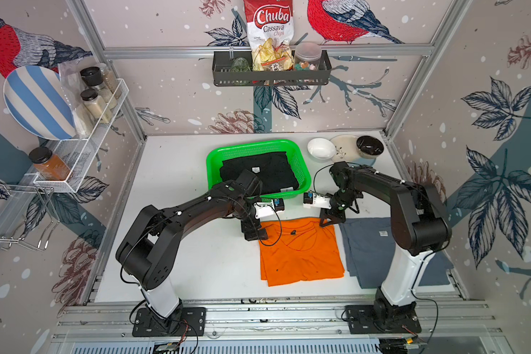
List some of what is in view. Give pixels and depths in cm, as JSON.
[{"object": "black folded t-shirt", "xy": [273, 173], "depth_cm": 107.6}, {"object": "green plastic basket", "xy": [215, 158], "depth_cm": 103.1}, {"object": "clear plastic jar", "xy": [308, 53], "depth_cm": 83.9}, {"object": "green glass object", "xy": [240, 63], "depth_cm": 91.6}, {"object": "black bowl", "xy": [368, 147], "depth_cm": 113.0}, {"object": "red cassava chips bag", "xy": [272, 49], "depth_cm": 84.0}]
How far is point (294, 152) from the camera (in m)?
1.060
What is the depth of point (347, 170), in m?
0.753
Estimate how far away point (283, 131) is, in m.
1.276
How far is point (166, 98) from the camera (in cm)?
113.9
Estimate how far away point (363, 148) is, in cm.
112.2
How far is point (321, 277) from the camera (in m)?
0.821
